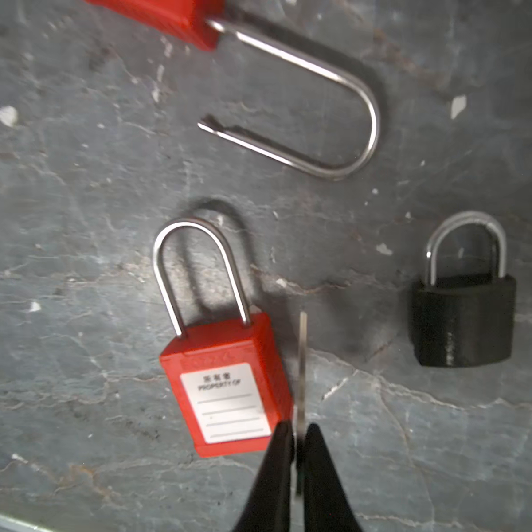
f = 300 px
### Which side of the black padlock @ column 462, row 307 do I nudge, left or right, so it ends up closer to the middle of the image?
Right

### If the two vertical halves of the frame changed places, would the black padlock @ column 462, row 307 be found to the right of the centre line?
No

